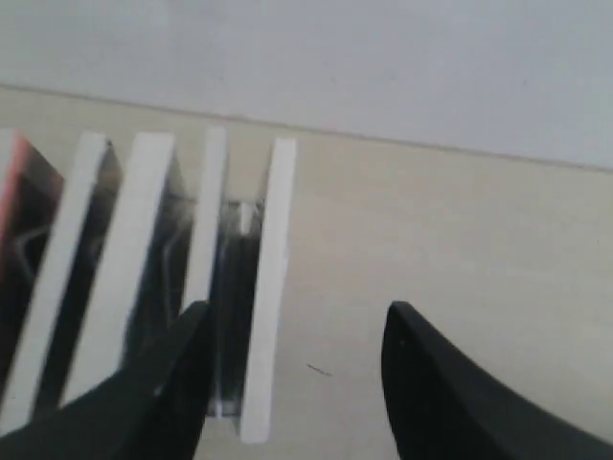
At what distance from the camera does point (388, 266) appear? Roughly is fine.
Answer:
44 centimetres
I need to know which of point (272, 164) and point (392, 200) is farther from the camera.
Answer:
Point (392, 200)
Please determine whether point (121, 226) is closer to the camera than point (502, 205). Write 1 for yes and 0 for no.
Answer:
1
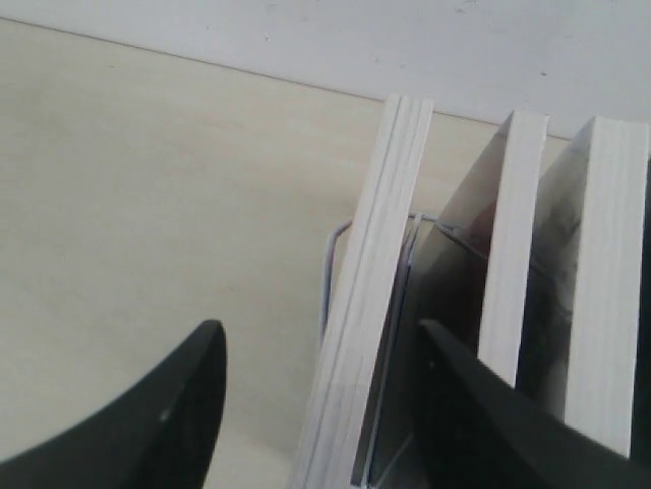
At what distance from the camera does point (264, 131) appear? Roughly is fine.
Answer:
42 centimetres
I need to know which of point (414, 54) and point (426, 370) is farther from the camera.
Answer:
Point (414, 54)
Please determine whether point (309, 174) is closer to the camera than point (282, 471). Write 1 for yes and 0 for no.
Answer:
0
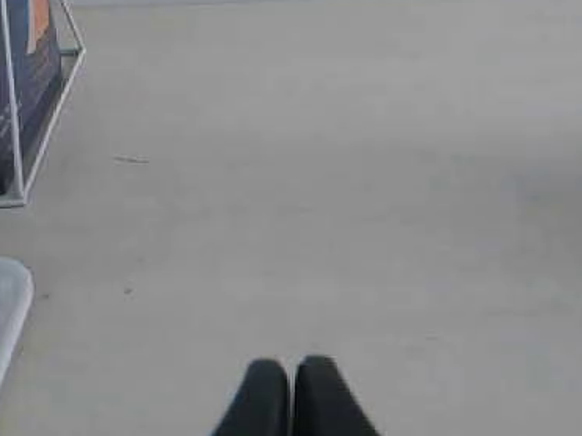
At what distance from the camera does point (192, 430) appear? Roughly is fine.
Answer:
32 centimetres
I need to know which of point (220, 82) and point (397, 322) is farther from the camera.
Answer:
Point (220, 82)
Please determine whether point (563, 333) is closer to the camera than point (251, 98). Write 1 for yes and 0 for no.
Answer:
1
